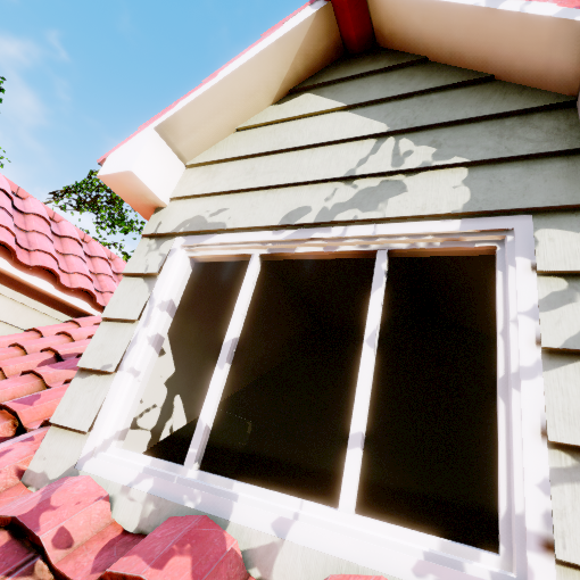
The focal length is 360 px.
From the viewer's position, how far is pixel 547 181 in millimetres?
1230

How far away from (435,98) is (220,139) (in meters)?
1.21

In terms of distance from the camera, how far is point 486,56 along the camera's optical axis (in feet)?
5.03

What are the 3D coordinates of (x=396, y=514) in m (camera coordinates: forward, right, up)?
(7.60, 2.27, -4.77)

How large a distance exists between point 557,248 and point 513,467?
67 cm

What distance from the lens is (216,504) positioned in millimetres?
1170

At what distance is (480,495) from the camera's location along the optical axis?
6414mm

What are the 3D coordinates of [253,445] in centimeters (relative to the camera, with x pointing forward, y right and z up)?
(866, -86, -368)

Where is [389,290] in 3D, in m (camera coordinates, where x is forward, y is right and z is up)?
(4.24, 1.18, -0.01)

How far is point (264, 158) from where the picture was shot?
1.96m

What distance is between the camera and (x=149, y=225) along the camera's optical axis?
2057mm

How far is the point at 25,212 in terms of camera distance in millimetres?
4739

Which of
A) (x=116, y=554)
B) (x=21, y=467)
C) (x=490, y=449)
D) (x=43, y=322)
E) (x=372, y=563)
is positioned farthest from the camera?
(x=490, y=449)

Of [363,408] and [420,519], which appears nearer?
[363,408]

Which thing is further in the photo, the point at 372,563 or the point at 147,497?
the point at 147,497

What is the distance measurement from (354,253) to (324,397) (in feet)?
19.5

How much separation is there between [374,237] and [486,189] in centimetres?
44

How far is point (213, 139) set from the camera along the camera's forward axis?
2182mm

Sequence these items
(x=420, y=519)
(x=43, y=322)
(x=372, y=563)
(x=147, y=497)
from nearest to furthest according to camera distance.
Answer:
(x=372, y=563), (x=147, y=497), (x=43, y=322), (x=420, y=519)

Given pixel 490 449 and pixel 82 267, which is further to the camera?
pixel 490 449

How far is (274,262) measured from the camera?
3.12m

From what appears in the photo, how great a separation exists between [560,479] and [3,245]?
4.96m

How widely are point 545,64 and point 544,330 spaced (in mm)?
1061
